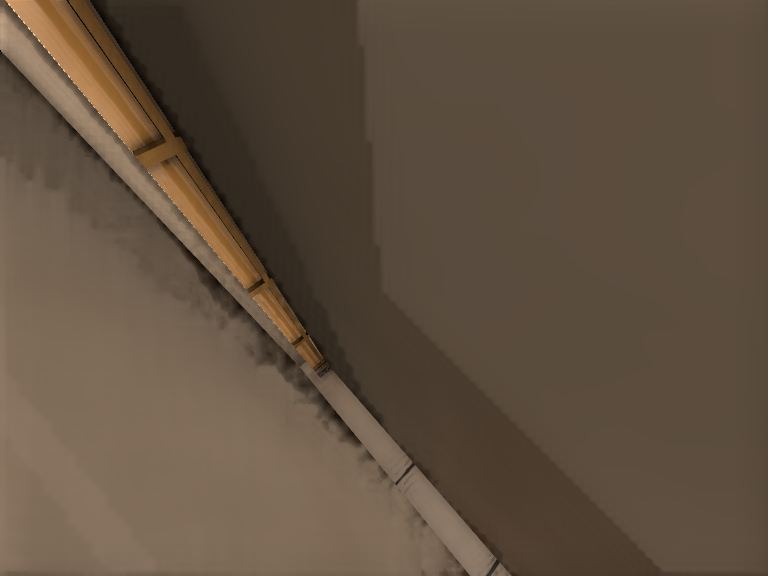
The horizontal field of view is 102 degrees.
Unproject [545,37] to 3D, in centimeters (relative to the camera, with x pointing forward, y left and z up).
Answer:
(4.2, -2.2, 3.4)

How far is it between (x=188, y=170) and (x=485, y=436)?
424 mm

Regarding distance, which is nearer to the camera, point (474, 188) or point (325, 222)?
point (474, 188)

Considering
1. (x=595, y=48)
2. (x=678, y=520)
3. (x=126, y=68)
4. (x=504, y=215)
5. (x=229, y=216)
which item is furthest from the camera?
(x=229, y=216)

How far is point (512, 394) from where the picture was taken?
0.121m

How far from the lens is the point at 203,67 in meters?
0.151

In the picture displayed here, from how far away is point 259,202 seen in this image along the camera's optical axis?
25.1 centimetres

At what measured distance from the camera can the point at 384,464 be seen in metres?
0.968

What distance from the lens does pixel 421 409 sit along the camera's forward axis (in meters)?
0.288

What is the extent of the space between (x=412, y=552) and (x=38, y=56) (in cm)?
54.5

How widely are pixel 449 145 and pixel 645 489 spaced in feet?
0.378

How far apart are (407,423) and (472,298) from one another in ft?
1.270

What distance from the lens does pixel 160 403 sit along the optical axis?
0.069 metres

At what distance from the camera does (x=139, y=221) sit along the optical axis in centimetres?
25.1

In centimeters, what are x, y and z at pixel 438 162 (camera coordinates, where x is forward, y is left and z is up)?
(7.2, -1.3, 2.9)

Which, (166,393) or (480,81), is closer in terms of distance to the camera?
(480,81)

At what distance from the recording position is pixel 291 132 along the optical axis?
0.122 meters

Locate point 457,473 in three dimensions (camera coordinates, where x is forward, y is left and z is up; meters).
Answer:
(0.375, -0.089, -0.225)

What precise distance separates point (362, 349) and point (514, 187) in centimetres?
28.2

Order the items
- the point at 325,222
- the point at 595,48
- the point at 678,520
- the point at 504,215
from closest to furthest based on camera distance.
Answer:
the point at 595,48 → the point at 504,215 → the point at 678,520 → the point at 325,222

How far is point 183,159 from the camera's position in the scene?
0.365m

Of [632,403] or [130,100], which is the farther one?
[130,100]
